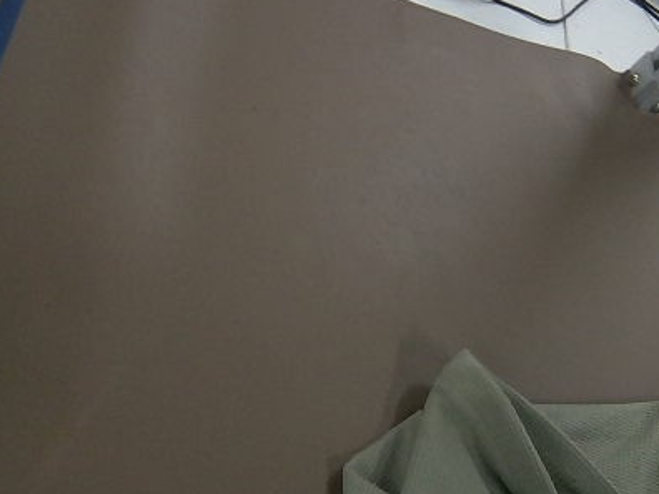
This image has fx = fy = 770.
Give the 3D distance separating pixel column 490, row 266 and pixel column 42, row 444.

22.7 cm

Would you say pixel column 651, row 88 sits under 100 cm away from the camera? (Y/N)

Y

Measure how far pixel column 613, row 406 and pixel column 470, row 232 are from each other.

11.6 cm

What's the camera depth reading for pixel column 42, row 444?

29.3 cm

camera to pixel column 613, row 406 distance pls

38.7 cm

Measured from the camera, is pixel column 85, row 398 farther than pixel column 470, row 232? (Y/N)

N

